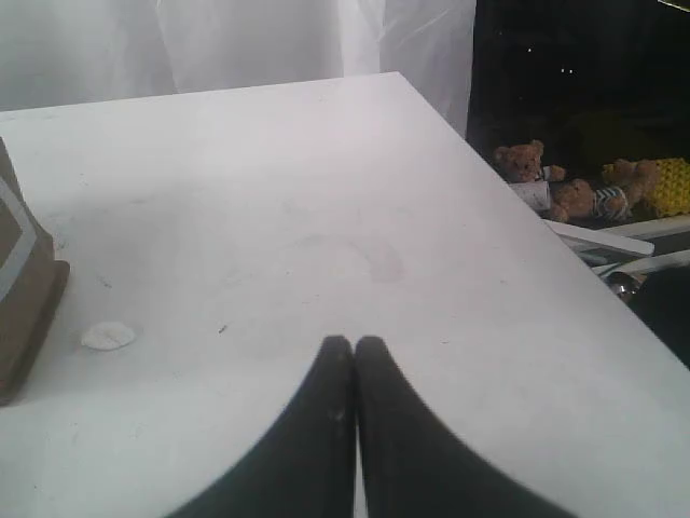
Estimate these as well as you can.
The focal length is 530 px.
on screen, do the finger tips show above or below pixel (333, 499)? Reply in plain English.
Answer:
The finger tips appear above pixel (333, 499) in the camera image.
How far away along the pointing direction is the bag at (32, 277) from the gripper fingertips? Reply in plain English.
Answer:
The remaining forward travel before the fingers are even with the bag at (32, 277) is 21.5 cm.
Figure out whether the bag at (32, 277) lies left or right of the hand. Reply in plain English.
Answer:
To grasp the bag at (32, 277), the jaws have to slide left.
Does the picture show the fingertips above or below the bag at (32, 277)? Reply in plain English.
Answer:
In the picture, the fingertips are below the bag at (32, 277).
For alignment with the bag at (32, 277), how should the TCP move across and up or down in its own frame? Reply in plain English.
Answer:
The alignment correction needed for the bag at (32, 277) in the gripper's own frame is 19.9 cm left and 7.2 cm down.
